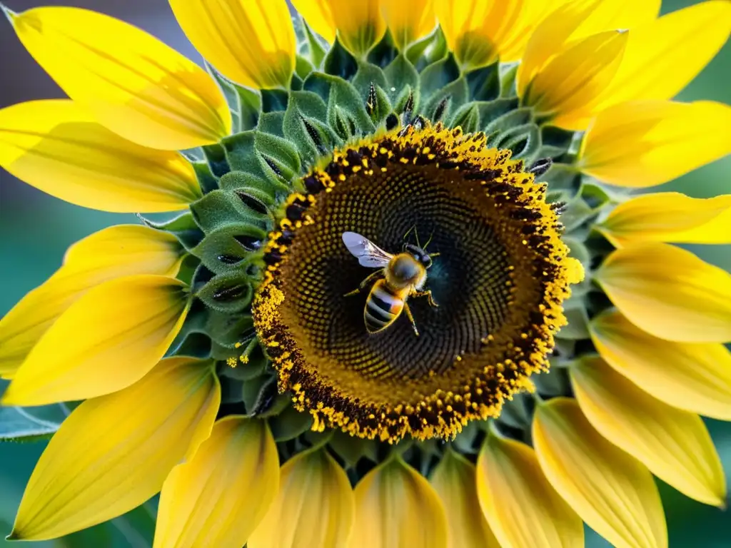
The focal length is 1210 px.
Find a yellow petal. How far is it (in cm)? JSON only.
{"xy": [126, 78], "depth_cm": 17.3}
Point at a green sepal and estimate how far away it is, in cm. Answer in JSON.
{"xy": [223, 211], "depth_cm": 18.3}
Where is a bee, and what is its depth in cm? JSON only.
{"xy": [390, 280], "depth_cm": 18.5}
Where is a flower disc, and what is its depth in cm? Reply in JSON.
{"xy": [464, 282], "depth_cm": 20.0}
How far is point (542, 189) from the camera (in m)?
0.189
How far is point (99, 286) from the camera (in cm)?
17.2
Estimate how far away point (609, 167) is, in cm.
19.0
